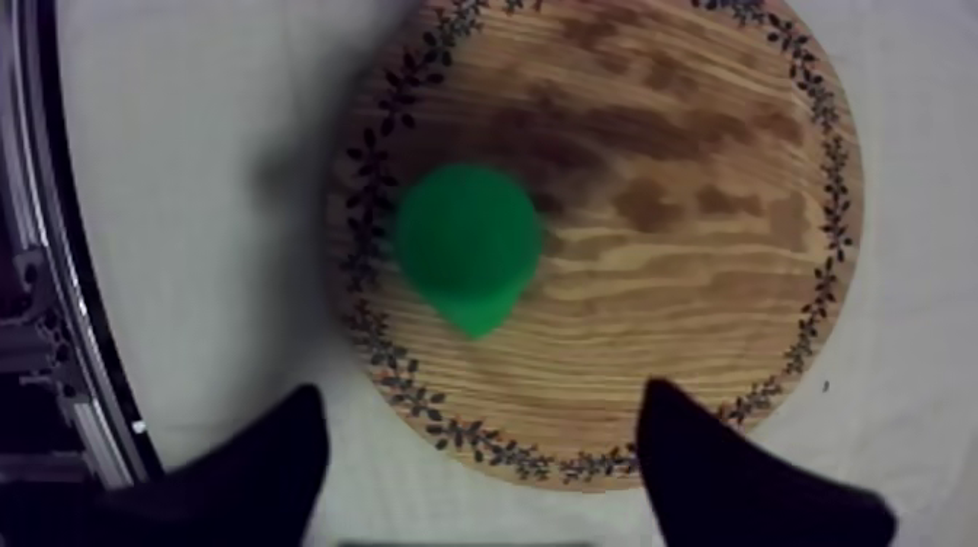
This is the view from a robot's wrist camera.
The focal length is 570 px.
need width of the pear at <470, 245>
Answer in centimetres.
That'd be about 6.0 centimetres.
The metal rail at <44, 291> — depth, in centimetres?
I'd estimate 23.2 centimetres.
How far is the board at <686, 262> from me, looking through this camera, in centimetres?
29.2 centimetres.
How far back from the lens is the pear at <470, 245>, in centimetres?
The pear at <470, 245> sits about 21.4 centimetres away.
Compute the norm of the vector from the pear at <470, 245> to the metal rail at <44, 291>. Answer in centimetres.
That's roughly 23.8 centimetres.
